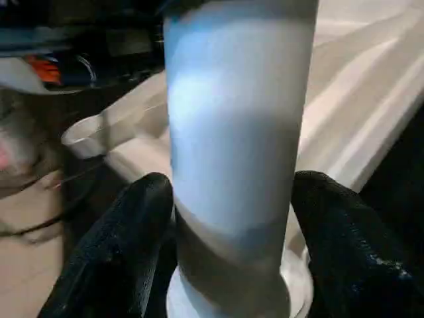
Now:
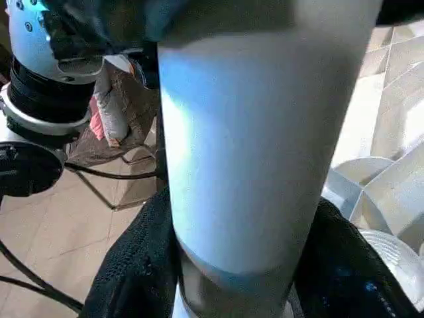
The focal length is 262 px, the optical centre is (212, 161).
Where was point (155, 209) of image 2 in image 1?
on the gripper
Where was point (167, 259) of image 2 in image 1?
on the gripper
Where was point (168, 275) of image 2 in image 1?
on the gripper
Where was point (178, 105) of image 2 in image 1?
moved
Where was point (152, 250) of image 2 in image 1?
on the gripper
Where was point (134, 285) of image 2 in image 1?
on the gripper
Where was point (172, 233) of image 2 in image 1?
on the gripper
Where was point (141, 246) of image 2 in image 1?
on the gripper
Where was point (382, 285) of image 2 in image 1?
on the gripper
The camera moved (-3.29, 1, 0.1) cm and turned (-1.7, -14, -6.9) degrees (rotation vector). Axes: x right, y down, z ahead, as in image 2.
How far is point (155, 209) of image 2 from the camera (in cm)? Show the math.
Same point in image 1: it moves with the camera, so can't triangulate
Estimated depth ≈ 7.9 cm
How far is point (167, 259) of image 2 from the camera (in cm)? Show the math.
Same point in image 1: it moves with the camera, so can't triangulate
Estimated depth ≈ 7.0 cm
